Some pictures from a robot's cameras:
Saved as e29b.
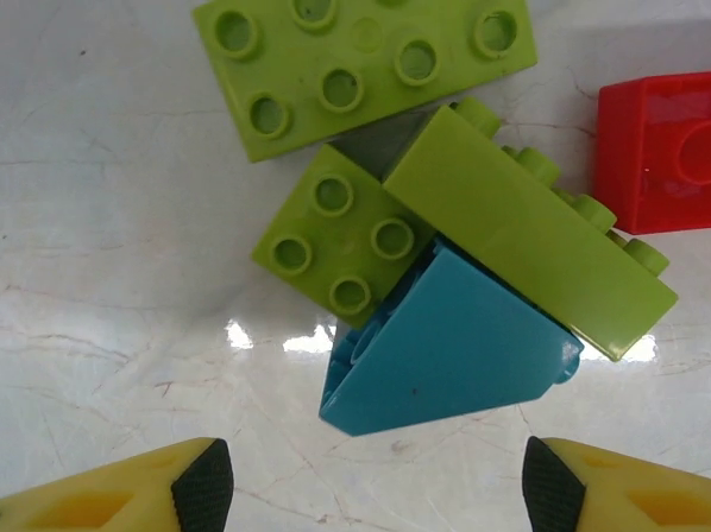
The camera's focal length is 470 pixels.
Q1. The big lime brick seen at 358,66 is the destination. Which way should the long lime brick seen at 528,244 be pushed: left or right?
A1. left

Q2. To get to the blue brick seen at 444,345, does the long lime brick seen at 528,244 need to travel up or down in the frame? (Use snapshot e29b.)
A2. down

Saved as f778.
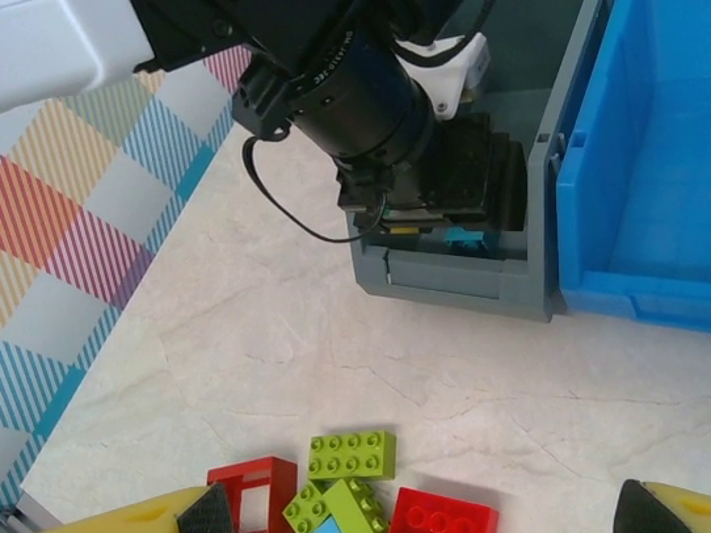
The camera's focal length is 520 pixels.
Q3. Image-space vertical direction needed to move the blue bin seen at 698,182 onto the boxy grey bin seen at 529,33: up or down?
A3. up

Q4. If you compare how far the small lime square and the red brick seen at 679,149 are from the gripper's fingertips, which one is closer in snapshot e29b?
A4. the small lime square

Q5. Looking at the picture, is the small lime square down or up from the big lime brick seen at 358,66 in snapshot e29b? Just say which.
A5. down

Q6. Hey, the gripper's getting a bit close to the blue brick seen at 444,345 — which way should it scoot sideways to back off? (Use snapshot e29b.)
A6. left

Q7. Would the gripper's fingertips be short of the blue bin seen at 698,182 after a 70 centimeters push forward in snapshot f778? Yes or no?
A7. no

